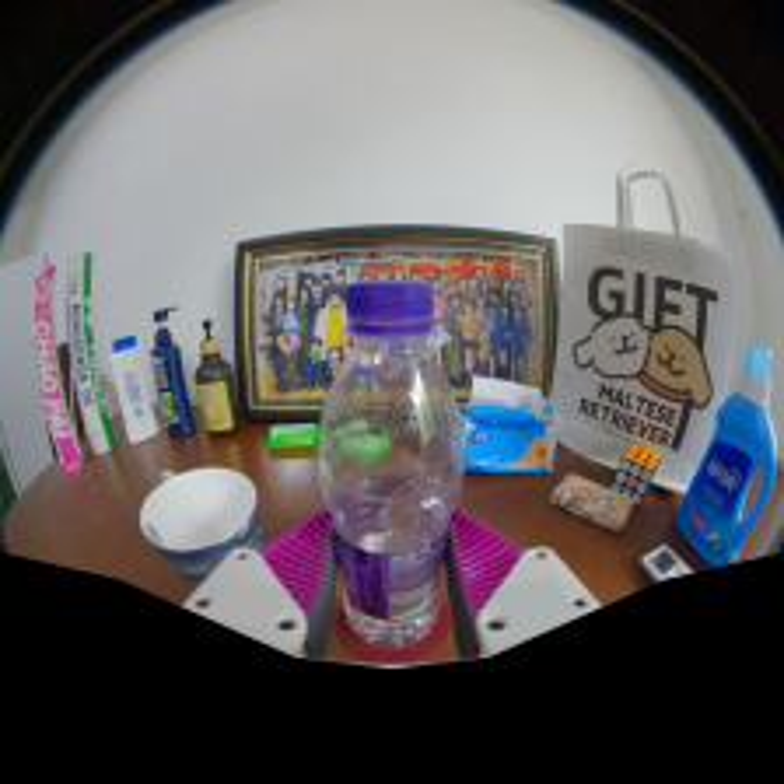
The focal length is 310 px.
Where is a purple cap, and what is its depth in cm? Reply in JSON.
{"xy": [390, 309], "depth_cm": 8.9}
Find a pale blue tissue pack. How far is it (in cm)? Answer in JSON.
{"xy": [509, 432], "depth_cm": 38.4}
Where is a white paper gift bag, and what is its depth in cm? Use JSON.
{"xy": [652, 351], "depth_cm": 28.6}
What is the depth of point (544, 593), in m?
0.067
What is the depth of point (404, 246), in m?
0.494
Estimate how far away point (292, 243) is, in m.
0.478
